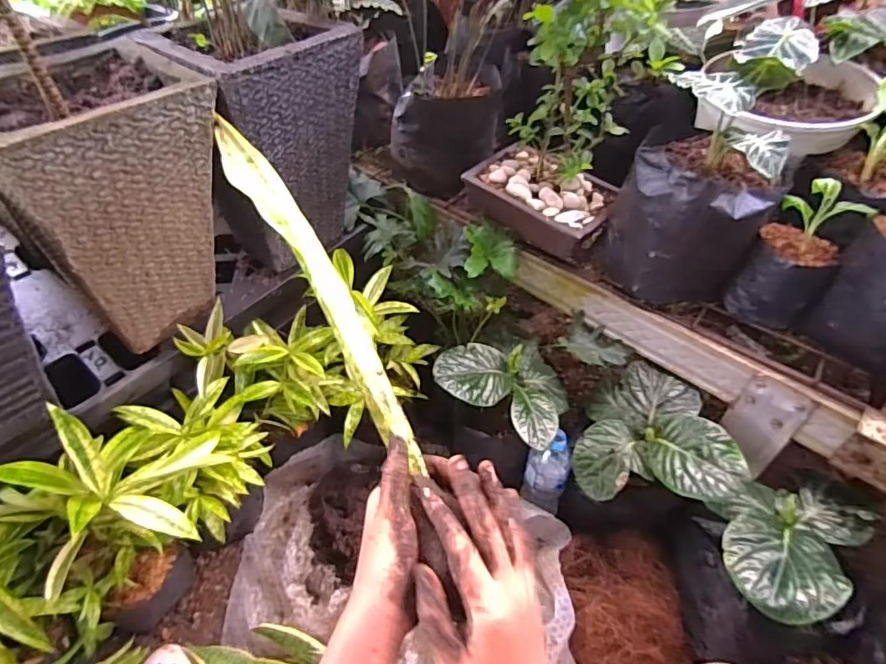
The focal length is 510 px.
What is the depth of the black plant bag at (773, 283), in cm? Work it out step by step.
Edge pixels: (799, 228), (743, 322)
Actual size ≈ 15.4 cm
Size in the image = √((799 - 743)² + (322 - 228)²) = 109 px
Depth = focal length · actual size / size in the image = 510 · 15.4 / 109 = 72.1 cm
